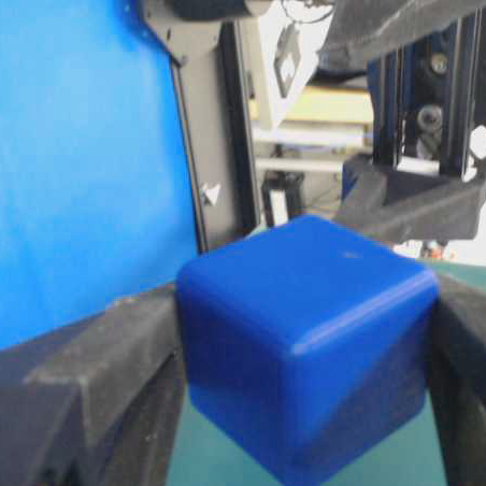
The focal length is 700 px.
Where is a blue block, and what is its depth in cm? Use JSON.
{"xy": [305, 317], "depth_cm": 12.1}
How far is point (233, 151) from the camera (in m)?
0.843
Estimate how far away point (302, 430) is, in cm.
12.4
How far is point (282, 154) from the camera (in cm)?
276.3
